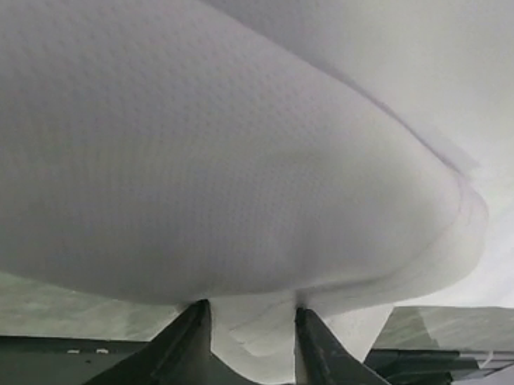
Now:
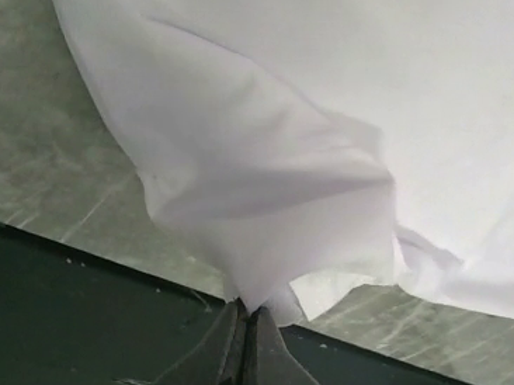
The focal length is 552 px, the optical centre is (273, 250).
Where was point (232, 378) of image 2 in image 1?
on the gripper
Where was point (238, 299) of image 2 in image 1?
on the gripper
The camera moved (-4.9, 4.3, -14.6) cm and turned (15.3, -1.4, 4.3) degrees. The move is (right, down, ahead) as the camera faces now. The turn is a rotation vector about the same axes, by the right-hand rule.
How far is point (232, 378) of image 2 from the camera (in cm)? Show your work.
In image 1: it moves with the camera, so can't triangulate
Depth by eye: about 9.3 cm
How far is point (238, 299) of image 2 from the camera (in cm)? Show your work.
In image 1: it moves with the camera, so can't triangulate
Depth by eye: about 14.6 cm
